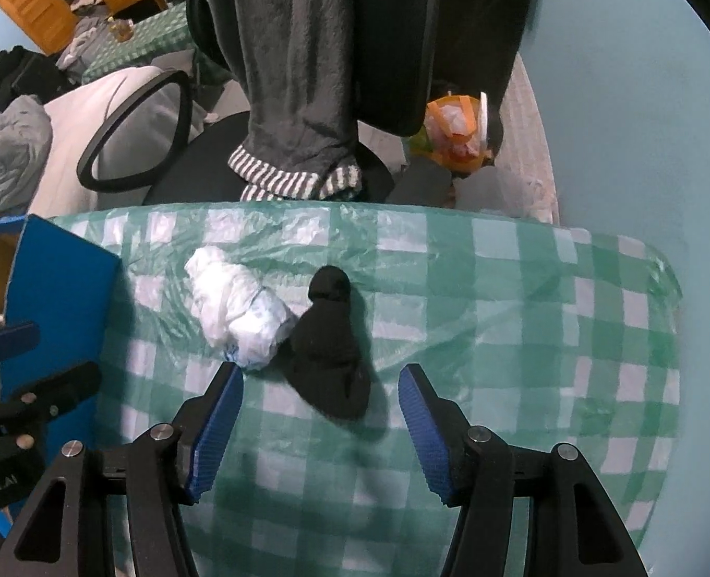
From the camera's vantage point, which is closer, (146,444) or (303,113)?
(146,444)

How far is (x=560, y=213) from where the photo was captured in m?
0.511

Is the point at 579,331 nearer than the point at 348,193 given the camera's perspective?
Yes

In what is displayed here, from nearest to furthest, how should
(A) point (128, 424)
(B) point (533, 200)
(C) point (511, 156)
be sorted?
(A) point (128, 424), (B) point (533, 200), (C) point (511, 156)

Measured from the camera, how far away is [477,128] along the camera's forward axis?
631 millimetres

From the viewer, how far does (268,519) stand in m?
0.184

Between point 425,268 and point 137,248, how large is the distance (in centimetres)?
25.0

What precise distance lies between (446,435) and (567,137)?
0.621 meters

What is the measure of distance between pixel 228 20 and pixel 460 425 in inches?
22.23

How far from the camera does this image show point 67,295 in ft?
0.603

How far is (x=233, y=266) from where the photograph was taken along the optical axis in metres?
0.200

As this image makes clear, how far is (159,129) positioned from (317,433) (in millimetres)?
1159

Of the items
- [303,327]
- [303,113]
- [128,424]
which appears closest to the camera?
[303,327]

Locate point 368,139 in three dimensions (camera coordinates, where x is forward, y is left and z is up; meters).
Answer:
(0.991, -0.052, 0.492)

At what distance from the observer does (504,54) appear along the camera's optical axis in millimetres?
646

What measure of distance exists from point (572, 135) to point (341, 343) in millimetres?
571

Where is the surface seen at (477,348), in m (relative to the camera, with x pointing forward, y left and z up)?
(0.202, -0.082, -0.039)

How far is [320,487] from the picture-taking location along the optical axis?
0.188 metres

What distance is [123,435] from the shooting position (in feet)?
0.676

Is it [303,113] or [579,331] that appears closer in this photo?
[579,331]

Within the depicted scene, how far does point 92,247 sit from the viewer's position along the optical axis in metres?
0.209

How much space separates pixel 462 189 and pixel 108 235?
59.7 cm

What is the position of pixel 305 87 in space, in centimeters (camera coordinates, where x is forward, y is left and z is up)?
(40.4, 6.5, 29.4)
